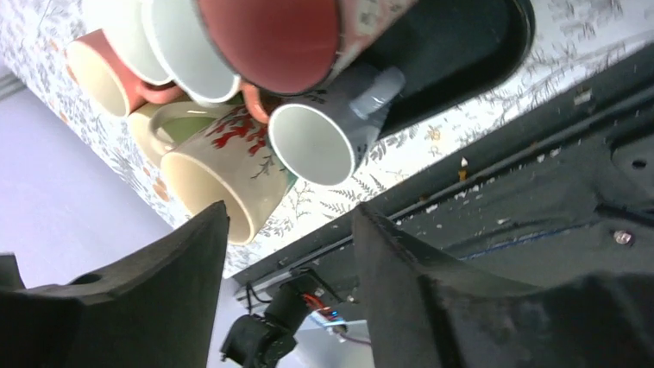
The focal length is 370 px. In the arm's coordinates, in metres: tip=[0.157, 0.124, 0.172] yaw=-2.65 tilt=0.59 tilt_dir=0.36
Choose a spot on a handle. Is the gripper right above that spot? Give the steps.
Handle: at (388, 83)
Spot straight below the gripper: (435, 36)
Error right in the image ~ -0.008 m
Error up in the image ~ -0.011 m
Image right, in the arm's axes = (cos(yaw), sin(yaw)) = (cos(-2.65), sin(-2.65)) = (-0.882, -0.472)
Image up, in the arm's axes = (-sin(yaw), cos(yaw)) = (0.472, -0.882)
Move = error right * image right + error up * image up = -0.008 * (-0.882, -0.472) + (-0.011) * (0.472, -0.882) = (0.002, 0.013) m
New position = tip + move = (0.157, 0.124) + (0.002, 0.013) = (0.159, 0.137) m
Length of the move = sqrt(0.002**2 + 0.013**2) = 0.013 m
Lined up (within 0.02 m)? 0.013 < 0.02, so yes
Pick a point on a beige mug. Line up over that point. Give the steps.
Beige mug: at (225, 167)
Spot straight below the gripper: (435, 36)
Error right in the image ~ -0.084 m
Error up in the image ~ -0.063 m
Image right, in the arm's axes = (cos(yaw), sin(yaw)) = (cos(-2.65), sin(-2.65)) = (-0.882, -0.472)
Image up, in the arm's axes = (-sin(yaw), cos(yaw)) = (0.472, -0.882)
Move = error right * image right + error up * image up = -0.084 * (-0.882, -0.472) + (-0.063) * (0.472, -0.882) = (0.044, 0.095) m
New position = tip + move = (0.157, 0.124) + (0.044, 0.095) = (0.201, 0.219) m
Length of the move = sqrt(0.044**2 + 0.095**2) = 0.105 m
Lined up before moving (within 0.02 m)? 0.105 >= 0.02, so no
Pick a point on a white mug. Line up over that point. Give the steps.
White mug: at (314, 132)
Spot straight below the gripper: (435, 36)
Error right in the image ~ -0.050 m
Error up in the image ~ -0.060 m
Image right, in the arm's axes = (cos(yaw), sin(yaw)) = (cos(-2.65), sin(-2.65)) = (-0.882, -0.472)
Image up, in the arm's axes = (-sin(yaw), cos(yaw)) = (0.472, -0.882)
Move = error right * image right + error up * image up = -0.050 * (-0.882, -0.472) + (-0.060) * (0.472, -0.882) = (0.016, 0.077) m
New position = tip + move = (0.157, 0.124) + (0.016, 0.077) = (0.173, 0.201) m
Length of the move = sqrt(0.016**2 + 0.077**2) = 0.079 m
Lined up before moving (within 0.02 m)? 0.079 >= 0.02, so no
